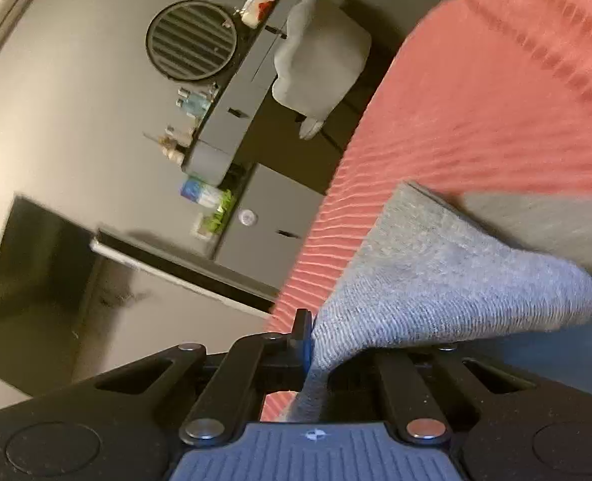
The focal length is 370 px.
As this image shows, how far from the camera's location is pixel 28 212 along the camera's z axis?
4.616 feet

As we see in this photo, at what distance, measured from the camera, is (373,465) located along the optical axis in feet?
0.166

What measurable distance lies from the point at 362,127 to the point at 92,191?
1.413m

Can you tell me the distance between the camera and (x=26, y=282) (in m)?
1.426

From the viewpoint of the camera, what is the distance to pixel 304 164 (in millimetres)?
1420

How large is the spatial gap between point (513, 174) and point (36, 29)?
2071mm

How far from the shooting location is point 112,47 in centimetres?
144.0

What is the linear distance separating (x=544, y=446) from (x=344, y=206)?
1.419 feet

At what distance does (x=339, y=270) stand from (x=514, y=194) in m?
0.243

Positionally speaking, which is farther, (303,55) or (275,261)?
(275,261)

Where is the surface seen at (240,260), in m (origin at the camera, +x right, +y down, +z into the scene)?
(-0.200, 0.071, 1.342)

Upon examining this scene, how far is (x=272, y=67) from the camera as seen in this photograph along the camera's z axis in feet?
4.260

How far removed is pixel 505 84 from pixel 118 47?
5.717 ft

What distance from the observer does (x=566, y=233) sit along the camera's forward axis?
0.157 metres

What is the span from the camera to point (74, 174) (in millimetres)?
1465

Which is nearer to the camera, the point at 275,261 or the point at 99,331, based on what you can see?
the point at 275,261

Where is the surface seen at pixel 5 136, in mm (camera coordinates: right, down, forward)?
(-1394, -475, 1339)

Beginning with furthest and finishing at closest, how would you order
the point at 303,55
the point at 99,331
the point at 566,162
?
the point at 99,331, the point at 303,55, the point at 566,162

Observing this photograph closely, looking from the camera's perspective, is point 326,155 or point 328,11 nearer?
point 328,11

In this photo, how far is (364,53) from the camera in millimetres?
1159

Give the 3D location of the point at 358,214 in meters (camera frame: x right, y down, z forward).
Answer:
(0.071, -0.029, 0.428)

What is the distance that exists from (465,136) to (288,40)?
3.131ft

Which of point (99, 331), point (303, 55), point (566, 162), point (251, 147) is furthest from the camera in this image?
point (99, 331)
